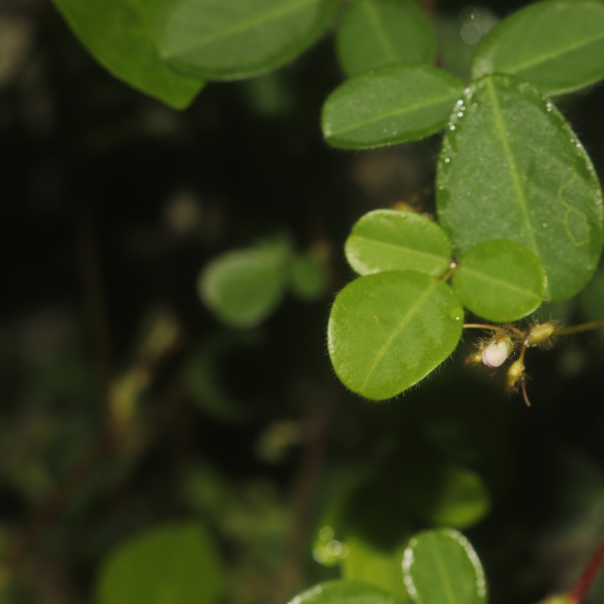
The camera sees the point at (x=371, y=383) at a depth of 4 in.
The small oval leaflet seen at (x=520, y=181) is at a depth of 4 in.
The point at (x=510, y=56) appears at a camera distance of 5 in.
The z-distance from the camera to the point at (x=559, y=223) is 4 in.
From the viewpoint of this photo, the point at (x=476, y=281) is 4 in away.
